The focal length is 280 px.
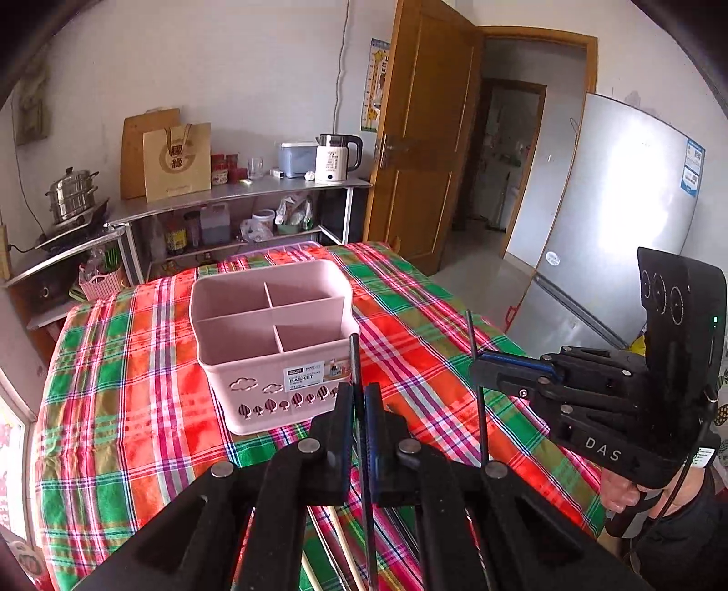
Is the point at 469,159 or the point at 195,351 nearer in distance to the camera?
the point at 195,351

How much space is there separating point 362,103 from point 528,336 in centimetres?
160.3

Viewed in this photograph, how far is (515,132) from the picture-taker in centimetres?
249.1

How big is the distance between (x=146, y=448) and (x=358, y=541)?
0.242m

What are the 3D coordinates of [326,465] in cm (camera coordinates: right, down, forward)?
(-1.0, 4.4, 7.4)

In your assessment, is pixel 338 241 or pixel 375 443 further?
pixel 338 241

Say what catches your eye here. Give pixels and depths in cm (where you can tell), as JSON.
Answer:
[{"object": "plaid tablecloth", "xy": [137, 387], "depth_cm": 27.4}, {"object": "black chopstick", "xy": [355, 359]}, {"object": "pink divided utensil basket", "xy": [273, 318], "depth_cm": 25.4}, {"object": "kettle", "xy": [337, 159], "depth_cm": 108.7}, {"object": "wooden door", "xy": [428, 137], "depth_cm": 128.8}, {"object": "metal shelf", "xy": [255, 191], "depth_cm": 101.3}]

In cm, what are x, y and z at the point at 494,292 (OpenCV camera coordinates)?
(109.4, -21.3, 209.5)

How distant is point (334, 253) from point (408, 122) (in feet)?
3.449

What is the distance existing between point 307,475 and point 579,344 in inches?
42.89

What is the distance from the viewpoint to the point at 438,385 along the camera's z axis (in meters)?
0.351

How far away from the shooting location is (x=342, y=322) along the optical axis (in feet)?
0.938

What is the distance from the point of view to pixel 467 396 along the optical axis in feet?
1.117

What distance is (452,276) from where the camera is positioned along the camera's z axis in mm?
2178

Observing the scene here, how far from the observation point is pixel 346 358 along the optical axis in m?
0.263

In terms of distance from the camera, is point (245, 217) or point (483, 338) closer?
point (483, 338)

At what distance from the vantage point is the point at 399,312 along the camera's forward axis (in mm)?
472

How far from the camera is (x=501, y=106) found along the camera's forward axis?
2378 millimetres
